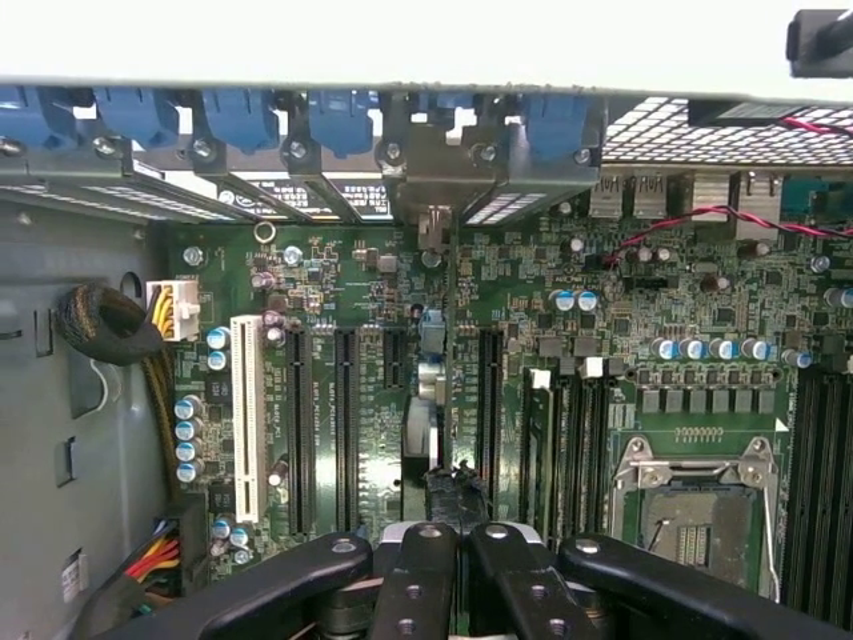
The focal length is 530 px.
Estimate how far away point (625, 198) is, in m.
0.212
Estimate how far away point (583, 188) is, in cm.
12.0
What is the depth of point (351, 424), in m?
0.228
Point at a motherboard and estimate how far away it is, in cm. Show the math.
Pixel: (611, 383)
Endpoints: (175, 384), (797, 406)
Span in pixels = √((797 - 175)² + (406 - 384)²) = 622 px
Actual span ≈ 27.4 cm
Depth = focal length · actual span / span in pixels = 530 · 27.4 / 622 = 23.3 cm
